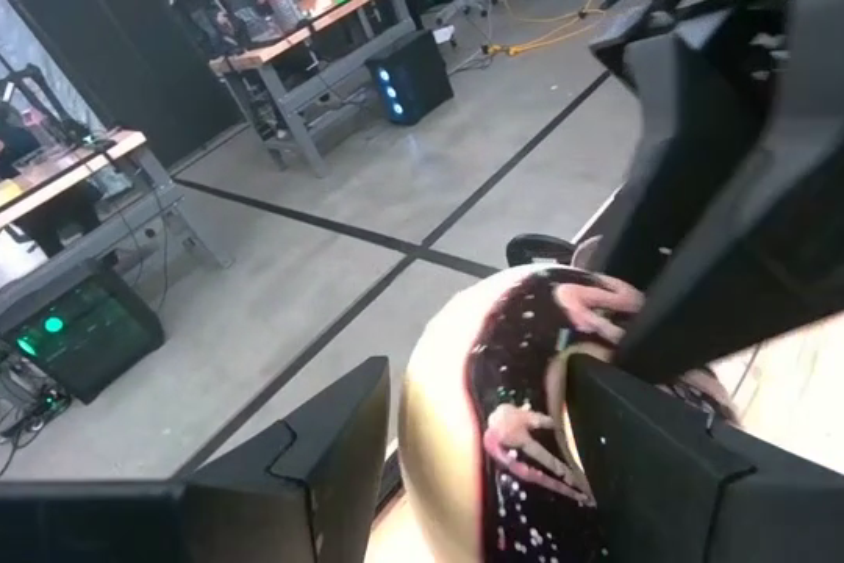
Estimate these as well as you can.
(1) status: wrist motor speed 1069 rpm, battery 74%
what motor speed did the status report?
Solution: The status reported a wrist motor speed of 1069 rpm.
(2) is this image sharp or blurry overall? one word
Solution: Blurry
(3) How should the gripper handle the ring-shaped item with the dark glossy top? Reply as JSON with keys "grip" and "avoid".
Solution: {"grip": "light, even force on the plain sides", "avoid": "squeezing hard or scraping the decorated top"}
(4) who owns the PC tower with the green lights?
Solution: I can't tell who owns it from a photo.
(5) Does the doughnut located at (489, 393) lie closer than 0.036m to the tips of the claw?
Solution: yes
